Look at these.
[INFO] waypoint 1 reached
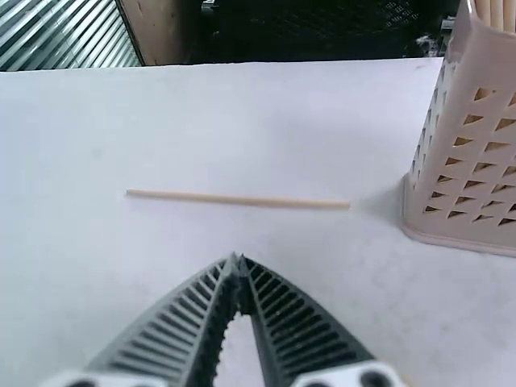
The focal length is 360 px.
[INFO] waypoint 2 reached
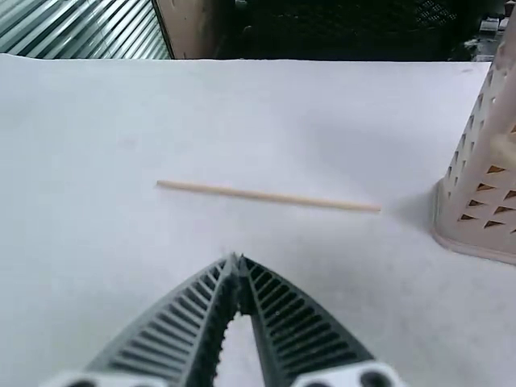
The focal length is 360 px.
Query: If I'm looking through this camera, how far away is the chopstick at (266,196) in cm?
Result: 30.1
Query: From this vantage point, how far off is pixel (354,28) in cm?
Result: 69.7
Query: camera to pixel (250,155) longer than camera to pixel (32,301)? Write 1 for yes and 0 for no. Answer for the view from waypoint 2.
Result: 1
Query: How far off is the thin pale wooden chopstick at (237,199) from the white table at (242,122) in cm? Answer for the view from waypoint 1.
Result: 9.9
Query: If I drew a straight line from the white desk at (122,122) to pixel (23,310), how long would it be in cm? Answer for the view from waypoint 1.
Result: 20.5
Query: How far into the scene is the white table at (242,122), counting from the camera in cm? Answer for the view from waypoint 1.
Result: 36.6
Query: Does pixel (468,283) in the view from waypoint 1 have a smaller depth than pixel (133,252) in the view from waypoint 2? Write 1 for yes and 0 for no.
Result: 1
